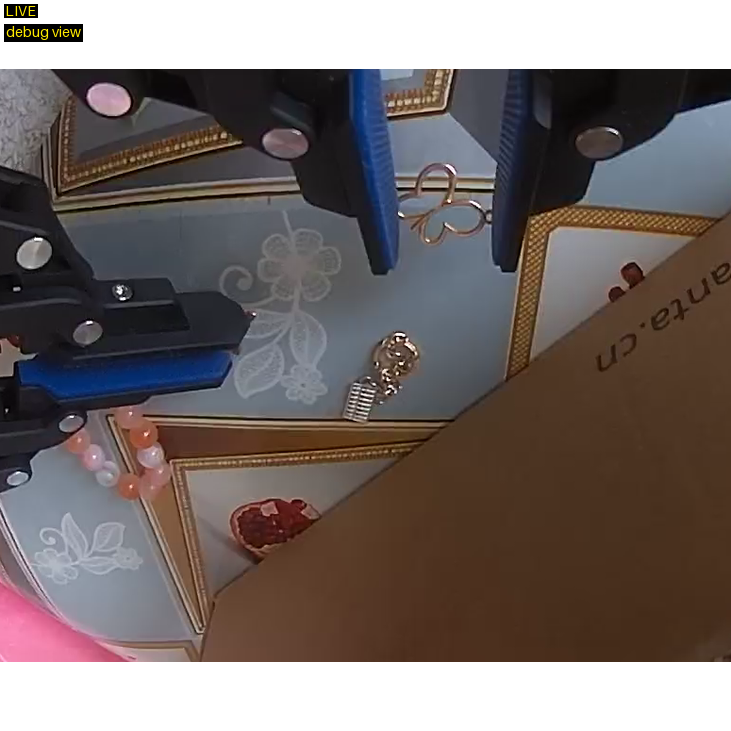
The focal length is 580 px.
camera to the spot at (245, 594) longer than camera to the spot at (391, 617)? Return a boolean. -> true
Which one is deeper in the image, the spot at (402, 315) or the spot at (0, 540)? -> the spot at (0, 540)
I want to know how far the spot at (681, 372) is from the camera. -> 9.8 cm
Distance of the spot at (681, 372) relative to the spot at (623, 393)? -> 1.4 cm
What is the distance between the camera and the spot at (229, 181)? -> 12.5 cm
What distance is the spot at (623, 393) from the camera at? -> 10.8 cm
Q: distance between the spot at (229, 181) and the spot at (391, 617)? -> 10.5 cm
